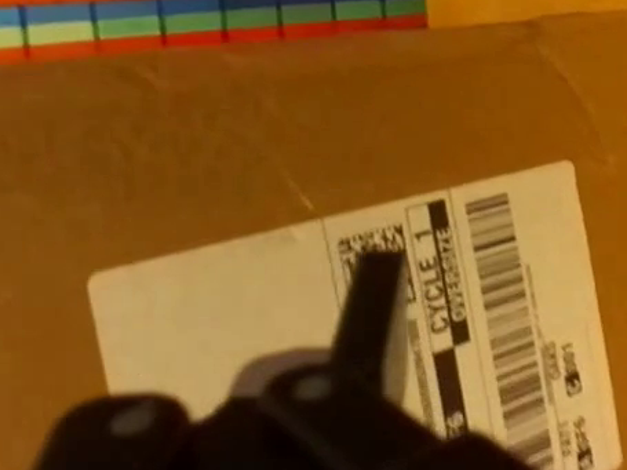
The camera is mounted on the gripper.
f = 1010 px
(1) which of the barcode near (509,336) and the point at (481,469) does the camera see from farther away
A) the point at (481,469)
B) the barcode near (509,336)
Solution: B
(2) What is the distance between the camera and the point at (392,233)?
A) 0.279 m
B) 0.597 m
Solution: A
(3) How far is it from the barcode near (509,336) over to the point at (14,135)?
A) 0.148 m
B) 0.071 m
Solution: A
